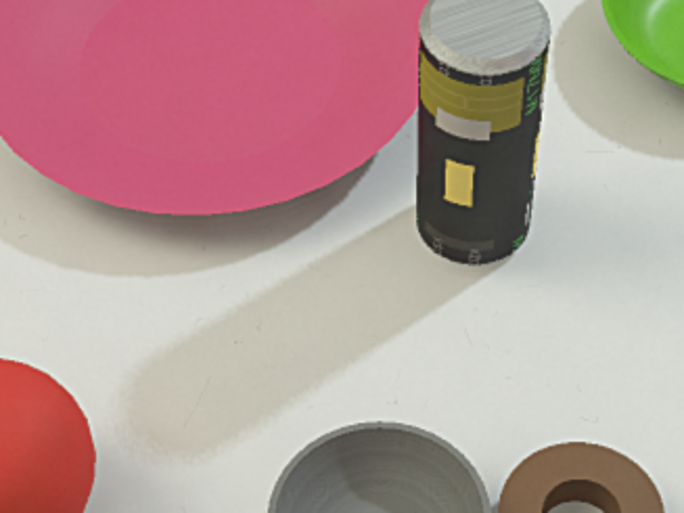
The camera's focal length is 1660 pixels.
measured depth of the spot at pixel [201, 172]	79 cm
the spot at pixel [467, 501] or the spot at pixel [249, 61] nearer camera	the spot at pixel [467, 501]
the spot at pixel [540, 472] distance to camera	67 cm
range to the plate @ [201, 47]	84 cm
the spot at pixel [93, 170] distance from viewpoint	78 cm
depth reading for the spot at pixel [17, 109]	80 cm
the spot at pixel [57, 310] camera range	75 cm
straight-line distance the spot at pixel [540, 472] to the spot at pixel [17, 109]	31 cm
